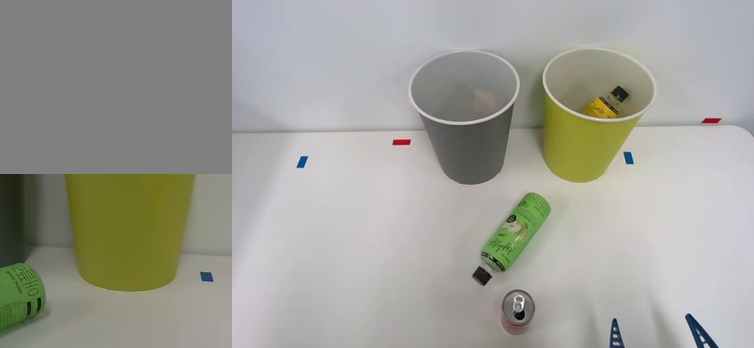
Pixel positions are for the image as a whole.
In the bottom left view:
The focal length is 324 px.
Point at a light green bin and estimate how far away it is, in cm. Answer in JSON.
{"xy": [131, 193], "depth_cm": 39.0}
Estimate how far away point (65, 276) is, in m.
0.498
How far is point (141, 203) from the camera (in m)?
0.398
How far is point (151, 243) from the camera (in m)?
0.432
